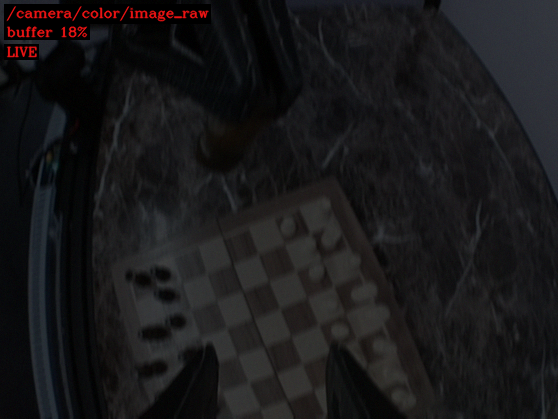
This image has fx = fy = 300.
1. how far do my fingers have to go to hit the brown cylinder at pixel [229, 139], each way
1.1cm left, then 7.1cm up, then 1.5cm forward
